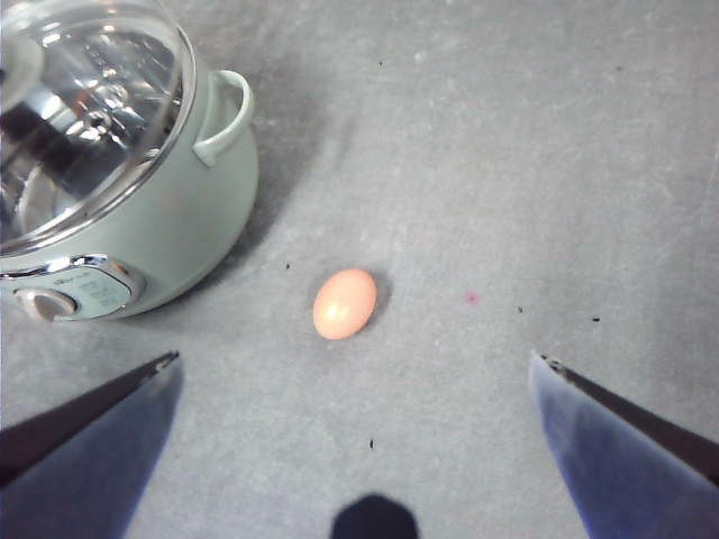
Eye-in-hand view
### To reach the egg, which vertical direction in the picture must the lid travel?
down

### The knob is where the egg has to end up. Which way does it move, left or right?
left

### Relative to the egg, tell me if the lid is right or left in the image.
left

### Determine whether a 500 mm forward translation of the gripper moves the fingertips beyond the point level with the egg.
yes

### What vertical direction in the picture is the lid from the knob, up or down?
up

